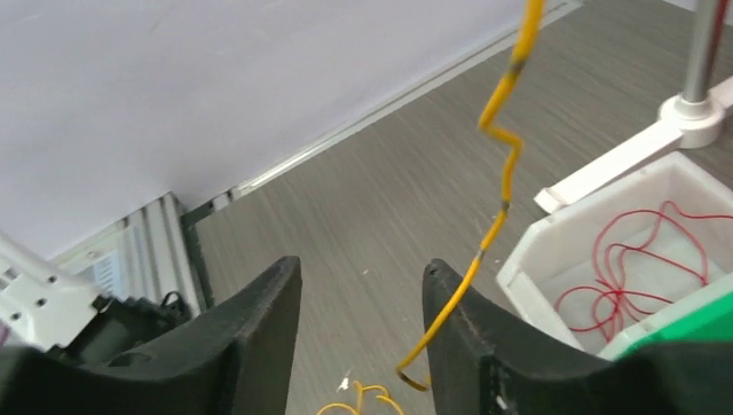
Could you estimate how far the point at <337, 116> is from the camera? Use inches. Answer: 30.6in
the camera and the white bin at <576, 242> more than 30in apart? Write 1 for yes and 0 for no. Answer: 0
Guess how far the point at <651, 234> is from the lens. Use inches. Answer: 17.7in
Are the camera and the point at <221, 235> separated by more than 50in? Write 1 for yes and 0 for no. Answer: 0
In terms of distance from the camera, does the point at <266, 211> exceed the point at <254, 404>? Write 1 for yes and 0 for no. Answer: 1
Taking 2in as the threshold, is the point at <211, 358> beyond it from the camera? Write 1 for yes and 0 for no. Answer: 1
